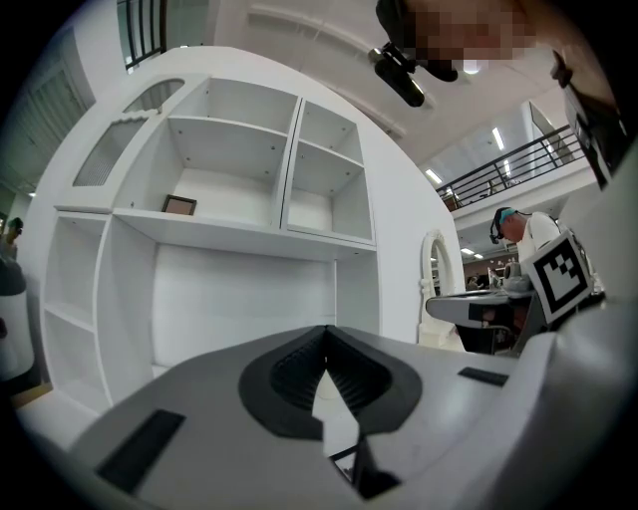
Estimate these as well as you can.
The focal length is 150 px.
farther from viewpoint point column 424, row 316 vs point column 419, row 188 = point column 419, row 188
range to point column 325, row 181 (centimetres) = 58
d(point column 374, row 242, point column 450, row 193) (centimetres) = 453
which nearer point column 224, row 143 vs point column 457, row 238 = point column 224, row 143
